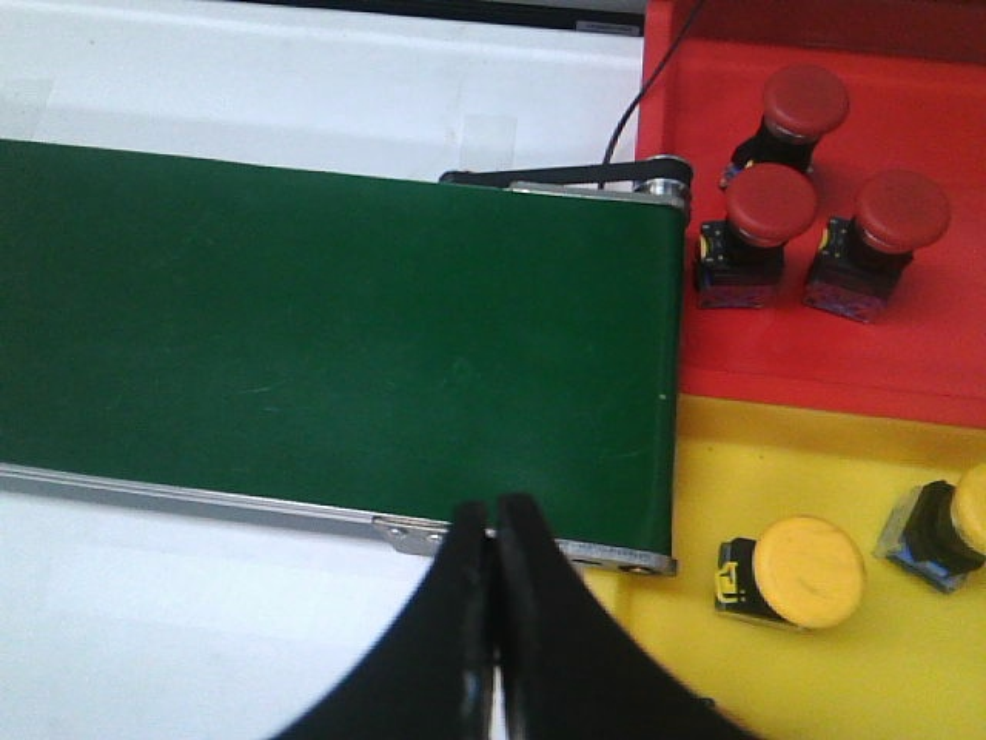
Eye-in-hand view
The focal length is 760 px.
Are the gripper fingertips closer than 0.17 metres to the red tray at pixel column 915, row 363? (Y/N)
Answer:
N
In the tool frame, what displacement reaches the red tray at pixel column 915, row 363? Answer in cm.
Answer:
20.3 centimetres right, 6.4 centimetres down, 24.9 centimetres forward
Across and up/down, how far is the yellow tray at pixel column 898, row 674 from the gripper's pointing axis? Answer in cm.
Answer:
16.6 centimetres right, 16.6 centimetres down
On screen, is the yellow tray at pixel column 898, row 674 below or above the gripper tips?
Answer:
below
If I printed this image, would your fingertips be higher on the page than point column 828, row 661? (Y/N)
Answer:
Y
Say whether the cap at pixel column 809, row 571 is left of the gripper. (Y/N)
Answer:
N
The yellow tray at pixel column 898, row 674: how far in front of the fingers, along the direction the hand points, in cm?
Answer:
approximately 15.4 centimetres
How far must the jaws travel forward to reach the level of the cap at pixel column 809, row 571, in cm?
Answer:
approximately 12.3 centimetres
